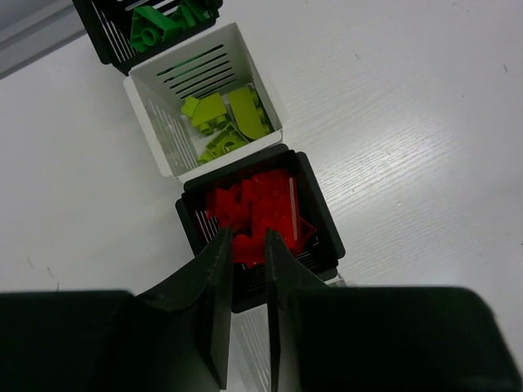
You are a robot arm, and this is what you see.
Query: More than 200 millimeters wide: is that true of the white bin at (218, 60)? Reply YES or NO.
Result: NO
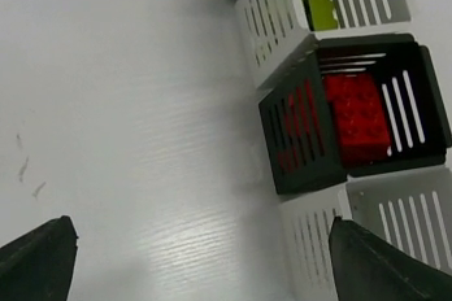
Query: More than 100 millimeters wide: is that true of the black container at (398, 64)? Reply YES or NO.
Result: NO
